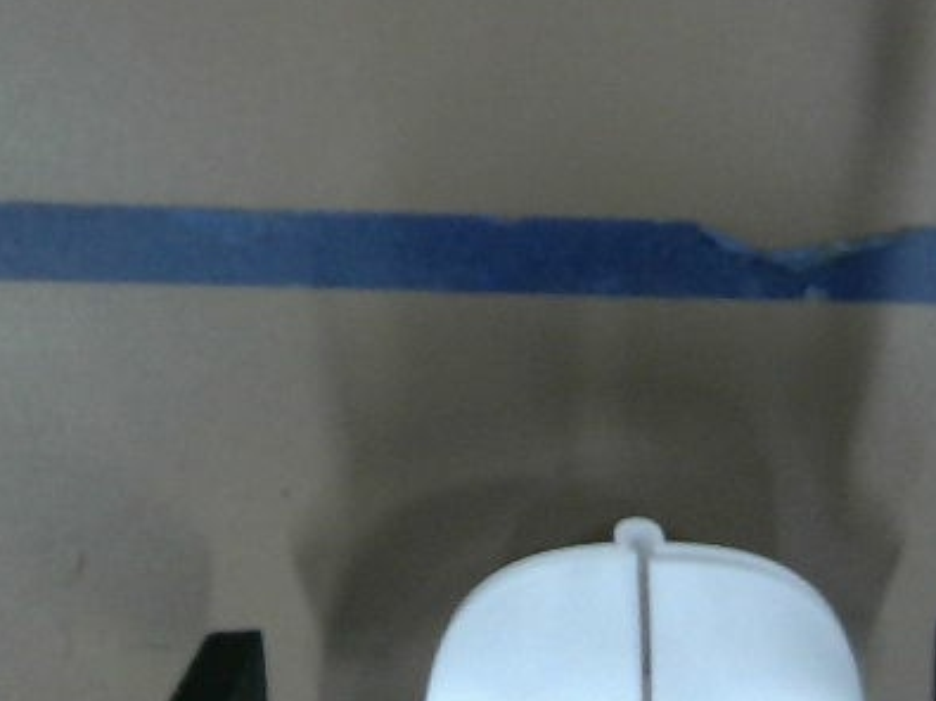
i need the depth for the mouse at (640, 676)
~13.3 cm.
